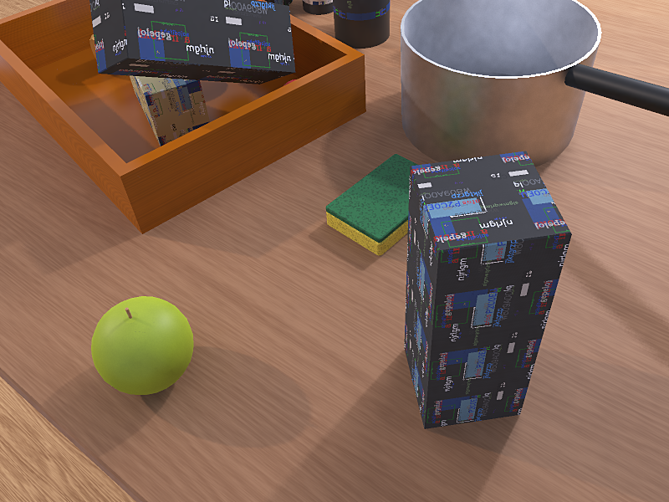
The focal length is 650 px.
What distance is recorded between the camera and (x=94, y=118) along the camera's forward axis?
2.609ft

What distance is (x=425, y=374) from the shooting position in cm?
45.0

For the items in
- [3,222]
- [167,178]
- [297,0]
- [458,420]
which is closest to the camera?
[458,420]

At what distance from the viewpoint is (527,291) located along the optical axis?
0.38 meters

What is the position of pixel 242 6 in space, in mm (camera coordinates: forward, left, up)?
(670, 95, 251)

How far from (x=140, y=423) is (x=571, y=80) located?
484mm

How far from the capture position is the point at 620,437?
0.47 meters

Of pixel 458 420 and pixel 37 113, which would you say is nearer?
pixel 458 420

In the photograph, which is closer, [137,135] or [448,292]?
[448,292]

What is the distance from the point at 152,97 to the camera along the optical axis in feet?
2.29

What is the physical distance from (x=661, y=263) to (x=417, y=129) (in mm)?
274

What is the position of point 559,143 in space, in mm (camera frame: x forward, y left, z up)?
(685, -236, 113)

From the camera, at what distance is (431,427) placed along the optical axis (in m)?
0.49

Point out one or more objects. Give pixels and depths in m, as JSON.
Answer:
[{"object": "pot", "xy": [500, 104], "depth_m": 0.622}, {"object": "box", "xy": [478, 284], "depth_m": 0.373}, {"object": "sponge", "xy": [375, 207], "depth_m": 0.624}]

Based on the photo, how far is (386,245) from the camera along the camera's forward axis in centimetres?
61.0

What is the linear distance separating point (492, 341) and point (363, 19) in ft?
1.85

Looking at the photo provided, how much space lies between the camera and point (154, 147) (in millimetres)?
747

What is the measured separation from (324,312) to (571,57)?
412 mm
